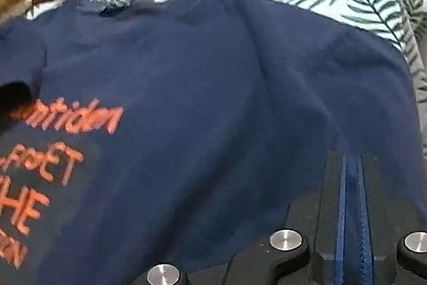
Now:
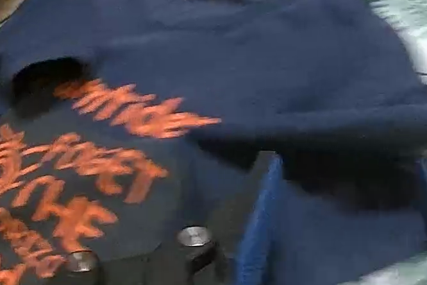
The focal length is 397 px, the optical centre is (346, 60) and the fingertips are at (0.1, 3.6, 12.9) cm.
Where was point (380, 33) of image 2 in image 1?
[270, 15]
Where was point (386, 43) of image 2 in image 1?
[279, 24]
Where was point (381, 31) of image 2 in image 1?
[271, 13]
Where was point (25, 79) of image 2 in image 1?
out of view
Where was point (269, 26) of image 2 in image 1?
[174, 28]
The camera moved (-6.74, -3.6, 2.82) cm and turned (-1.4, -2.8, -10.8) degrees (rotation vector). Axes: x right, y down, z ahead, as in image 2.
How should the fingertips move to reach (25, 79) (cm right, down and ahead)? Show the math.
In image 1: out of view, so can't triangulate
Estimated depth ~ 23.1 cm
Right of the camera ~ -24.8 cm
Down from the camera ~ 1.5 cm
From the fingertips = (right, down, depth) - fingertips = (-24.8, 1.5, 23.1) - (0.1, 3.6, 12.9) = (-24.9, -2.1, 10.2) cm
Between the fingers? no
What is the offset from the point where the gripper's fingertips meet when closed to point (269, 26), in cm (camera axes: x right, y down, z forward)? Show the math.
In image 1: (174, 28)
Lens distortion: too large to triangulate
Estimated depth ~ 28.6 cm
Right of the camera = (x - centre x) * depth / focal length = (269 - 346) * 28.6 / 397 = -5.5 cm
Down from the camera = (y - centre y) * depth / focal length = (26 - 60) * 28.6 / 397 = -2.4 cm
From the fingertips = (right, down, depth) - fingertips = (-5.5, -2.4, 28.6) - (0.1, 3.6, 12.9) = (-5.6, -6.0, 15.7) cm
Between the fingers? no
